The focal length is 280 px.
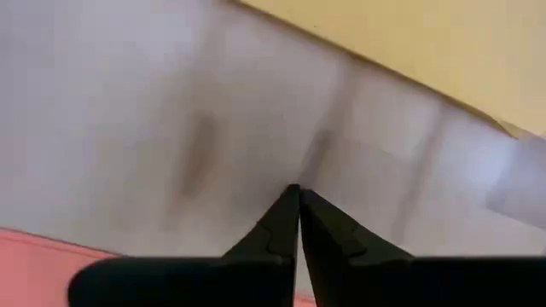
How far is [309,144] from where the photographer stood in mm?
108

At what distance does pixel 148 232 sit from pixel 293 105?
74 mm

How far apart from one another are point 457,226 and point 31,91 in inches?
7.01

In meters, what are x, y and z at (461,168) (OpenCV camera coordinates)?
(0.083, 0.006, 0.122)

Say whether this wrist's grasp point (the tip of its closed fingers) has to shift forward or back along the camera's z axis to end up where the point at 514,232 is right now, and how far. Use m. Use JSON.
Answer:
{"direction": "forward", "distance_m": 0.026}

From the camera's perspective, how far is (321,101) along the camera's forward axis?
10.4 cm

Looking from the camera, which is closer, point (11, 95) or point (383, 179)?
point (11, 95)

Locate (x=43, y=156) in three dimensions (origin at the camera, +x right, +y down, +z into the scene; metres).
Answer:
(-0.079, 0.000, 0.094)

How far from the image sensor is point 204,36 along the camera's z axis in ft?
0.306

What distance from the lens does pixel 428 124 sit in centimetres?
11.4

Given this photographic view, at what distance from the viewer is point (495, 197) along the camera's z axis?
12.9 cm

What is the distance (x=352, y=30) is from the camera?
0.100m

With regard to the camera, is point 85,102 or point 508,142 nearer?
point 85,102

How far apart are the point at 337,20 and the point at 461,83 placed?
0.059 meters

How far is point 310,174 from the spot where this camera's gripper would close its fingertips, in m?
0.012

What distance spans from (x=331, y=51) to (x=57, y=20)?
9.0cm

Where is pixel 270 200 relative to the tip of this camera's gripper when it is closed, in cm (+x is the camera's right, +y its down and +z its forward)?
(-1.2, -0.1, 0.1)

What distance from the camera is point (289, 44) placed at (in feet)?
0.321

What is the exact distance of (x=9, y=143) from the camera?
91 mm

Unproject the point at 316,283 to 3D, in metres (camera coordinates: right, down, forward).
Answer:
(0.012, 0.037, 0.080)

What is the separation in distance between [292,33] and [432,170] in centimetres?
8.3

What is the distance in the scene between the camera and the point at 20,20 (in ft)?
0.275

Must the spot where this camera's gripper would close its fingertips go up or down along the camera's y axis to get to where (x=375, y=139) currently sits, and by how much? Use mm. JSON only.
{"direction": "up", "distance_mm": 26}
